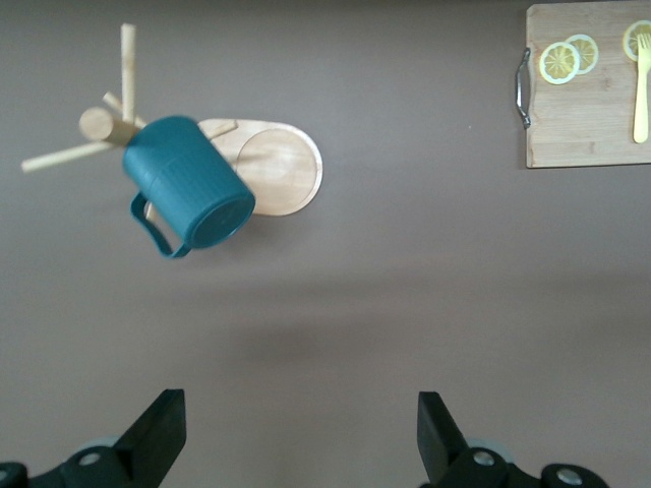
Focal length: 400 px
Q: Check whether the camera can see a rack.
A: yes
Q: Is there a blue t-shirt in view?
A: no
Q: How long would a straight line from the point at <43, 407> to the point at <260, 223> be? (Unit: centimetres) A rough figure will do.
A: 45
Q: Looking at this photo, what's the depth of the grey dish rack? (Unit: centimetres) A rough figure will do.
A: no grey dish rack visible
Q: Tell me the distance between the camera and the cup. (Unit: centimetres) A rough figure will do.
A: 32
